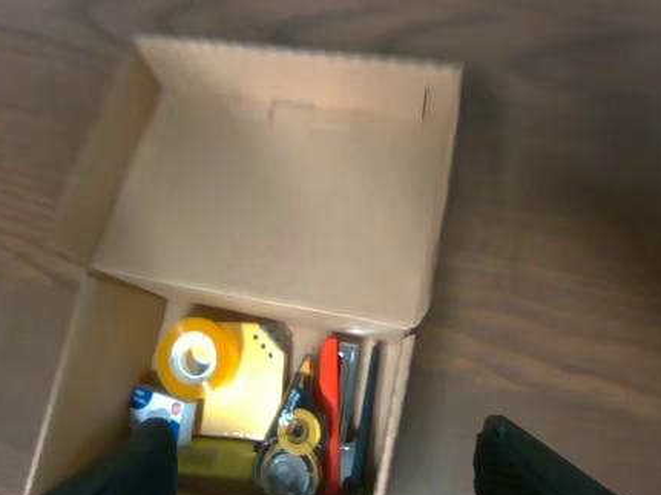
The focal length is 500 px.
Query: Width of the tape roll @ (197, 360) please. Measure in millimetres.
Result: 56
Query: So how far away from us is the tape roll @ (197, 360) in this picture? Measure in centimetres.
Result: 35.0
